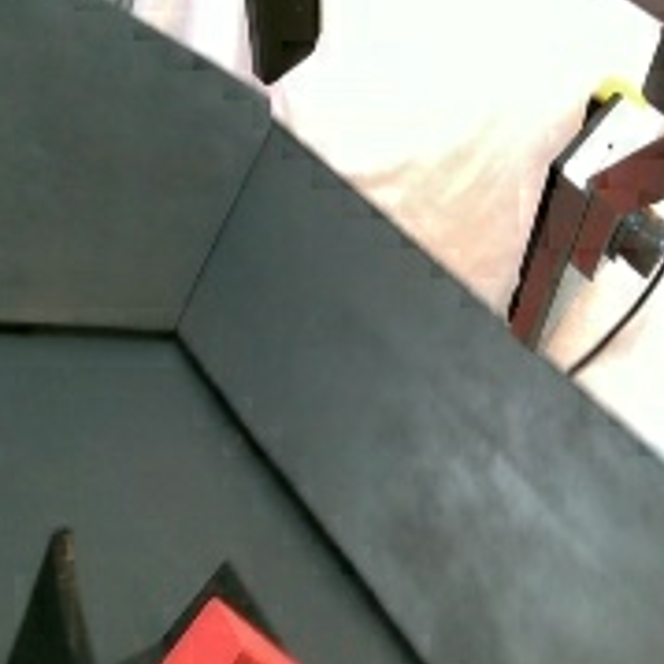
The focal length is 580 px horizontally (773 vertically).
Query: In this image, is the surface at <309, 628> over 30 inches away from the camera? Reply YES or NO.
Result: NO.
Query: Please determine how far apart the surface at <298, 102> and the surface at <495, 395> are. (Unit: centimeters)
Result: roughly 38.6 centimeters
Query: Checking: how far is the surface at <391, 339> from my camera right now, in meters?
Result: Close to 0.477 meters.
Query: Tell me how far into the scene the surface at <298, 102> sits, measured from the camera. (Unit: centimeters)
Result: Approximately 69.4 centimeters.
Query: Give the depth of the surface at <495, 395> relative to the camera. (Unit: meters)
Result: Roughly 0.446 meters.
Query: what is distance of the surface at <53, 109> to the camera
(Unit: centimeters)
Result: Its depth is about 42.2 centimeters.
